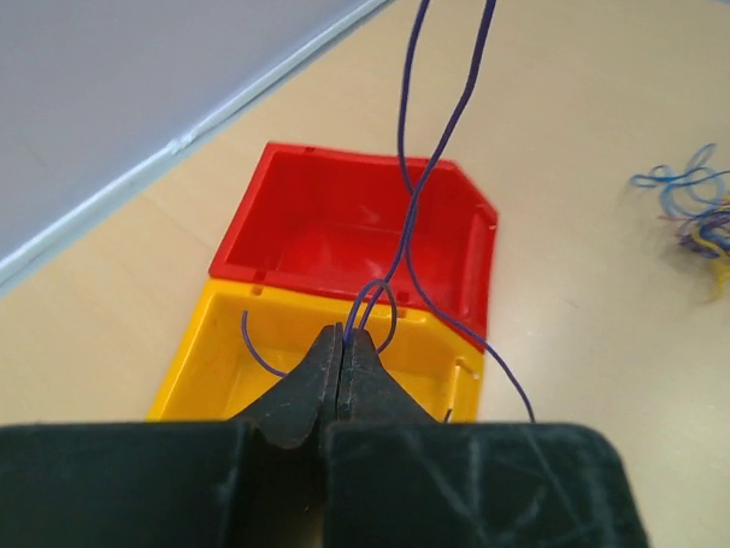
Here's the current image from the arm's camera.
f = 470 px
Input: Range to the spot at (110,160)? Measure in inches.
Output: 17.4 inches
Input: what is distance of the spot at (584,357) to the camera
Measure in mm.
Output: 331 millimetres
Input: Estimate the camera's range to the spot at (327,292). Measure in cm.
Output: 28.0 centimetres
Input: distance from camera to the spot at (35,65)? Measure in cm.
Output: 35.4 centimetres
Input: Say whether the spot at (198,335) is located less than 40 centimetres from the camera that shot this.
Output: yes
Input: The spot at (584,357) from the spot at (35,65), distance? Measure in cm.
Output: 45.7 centimetres
